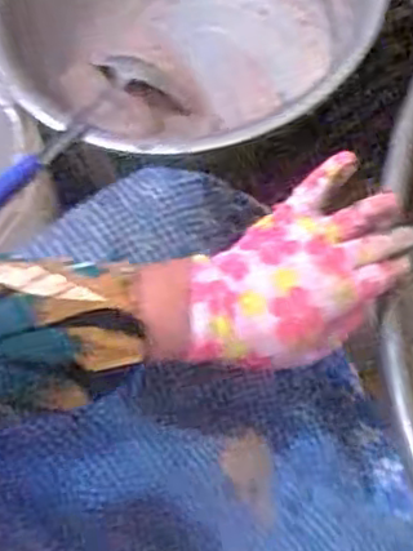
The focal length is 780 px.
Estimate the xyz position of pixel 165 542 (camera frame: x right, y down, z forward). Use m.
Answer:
(-0.026, 0.173, 0.507)

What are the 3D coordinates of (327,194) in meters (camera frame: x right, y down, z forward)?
(0.077, -0.051, 0.492)

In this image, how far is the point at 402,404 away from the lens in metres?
0.492

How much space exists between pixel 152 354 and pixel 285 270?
0.092 m

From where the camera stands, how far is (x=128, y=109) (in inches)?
33.88

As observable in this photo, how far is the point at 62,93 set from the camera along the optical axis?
2.870ft

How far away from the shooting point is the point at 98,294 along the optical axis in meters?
0.431

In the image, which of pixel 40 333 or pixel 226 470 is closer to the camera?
pixel 40 333

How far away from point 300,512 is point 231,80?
572 millimetres

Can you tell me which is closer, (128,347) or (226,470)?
(128,347)

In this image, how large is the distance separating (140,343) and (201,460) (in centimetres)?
15.8

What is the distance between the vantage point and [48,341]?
0.420m

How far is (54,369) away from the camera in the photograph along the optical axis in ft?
1.387

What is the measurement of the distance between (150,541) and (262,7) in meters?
0.694

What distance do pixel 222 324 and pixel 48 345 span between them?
9.4 cm

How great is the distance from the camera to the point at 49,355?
1.377 ft

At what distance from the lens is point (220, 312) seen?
0.443 m

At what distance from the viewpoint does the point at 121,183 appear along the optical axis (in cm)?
59.7

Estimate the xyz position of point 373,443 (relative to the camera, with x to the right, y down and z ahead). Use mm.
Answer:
(150, 151, 689)

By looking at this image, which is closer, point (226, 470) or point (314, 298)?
point (314, 298)

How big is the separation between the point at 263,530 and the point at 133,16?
66.3 cm
